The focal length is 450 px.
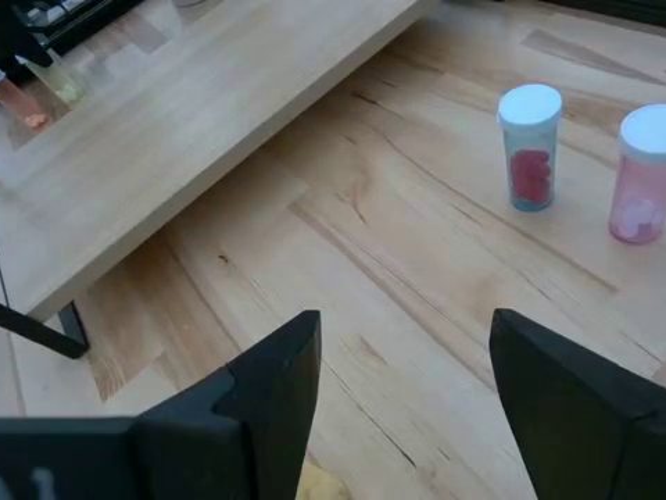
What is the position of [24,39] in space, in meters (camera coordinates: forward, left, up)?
(0.450, 0.293, 0.200)

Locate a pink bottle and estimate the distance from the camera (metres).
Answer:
[651,170], 0.164 metres

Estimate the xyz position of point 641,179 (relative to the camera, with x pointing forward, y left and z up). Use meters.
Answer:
(0.171, -0.124, 0.028)

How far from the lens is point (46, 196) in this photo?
330mm

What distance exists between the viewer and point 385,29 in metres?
0.304

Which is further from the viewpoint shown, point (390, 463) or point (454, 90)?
point (454, 90)

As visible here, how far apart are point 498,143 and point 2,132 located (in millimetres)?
563

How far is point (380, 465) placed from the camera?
192mm

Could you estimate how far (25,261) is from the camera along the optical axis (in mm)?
293

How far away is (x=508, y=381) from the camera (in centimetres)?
9.2

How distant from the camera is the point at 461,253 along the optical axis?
0.771ft

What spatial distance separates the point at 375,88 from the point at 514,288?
19.8cm

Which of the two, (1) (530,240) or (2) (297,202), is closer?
(1) (530,240)

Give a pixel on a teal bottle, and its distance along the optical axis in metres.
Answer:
(529,146), 0.197 metres

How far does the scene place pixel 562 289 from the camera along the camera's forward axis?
0.205m

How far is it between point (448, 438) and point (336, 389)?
5.8 centimetres

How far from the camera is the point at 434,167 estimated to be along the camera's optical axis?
27.5 cm

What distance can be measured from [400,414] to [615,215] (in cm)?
13.7

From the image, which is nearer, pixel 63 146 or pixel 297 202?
pixel 297 202
